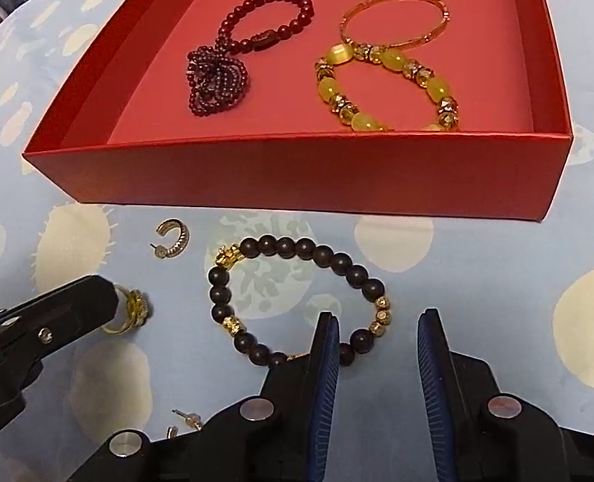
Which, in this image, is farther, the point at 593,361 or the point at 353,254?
the point at 353,254

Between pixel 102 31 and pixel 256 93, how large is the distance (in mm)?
110

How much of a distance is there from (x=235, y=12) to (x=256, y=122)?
0.356 ft

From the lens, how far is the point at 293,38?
234 mm

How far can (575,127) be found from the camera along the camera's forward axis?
15.4 cm

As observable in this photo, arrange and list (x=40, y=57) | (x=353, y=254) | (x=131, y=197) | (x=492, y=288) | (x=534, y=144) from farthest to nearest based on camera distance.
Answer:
(x=40, y=57) → (x=131, y=197) → (x=353, y=254) → (x=492, y=288) → (x=534, y=144)

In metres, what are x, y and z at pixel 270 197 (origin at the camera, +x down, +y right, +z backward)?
(-0.017, -0.010, -0.171)

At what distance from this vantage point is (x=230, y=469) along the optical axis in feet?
0.214

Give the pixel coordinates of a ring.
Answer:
(133,310)

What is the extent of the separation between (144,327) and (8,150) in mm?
237

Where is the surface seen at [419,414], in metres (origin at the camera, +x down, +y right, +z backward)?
(0.057, 0.038, -0.129)

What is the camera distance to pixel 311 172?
5.82 inches

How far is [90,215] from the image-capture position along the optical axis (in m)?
0.221

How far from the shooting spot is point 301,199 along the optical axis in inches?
6.54

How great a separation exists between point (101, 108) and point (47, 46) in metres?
0.242

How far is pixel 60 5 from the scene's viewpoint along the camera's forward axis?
43.9cm

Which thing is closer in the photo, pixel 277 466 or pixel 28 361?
pixel 277 466

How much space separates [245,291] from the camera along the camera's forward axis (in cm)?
17.0
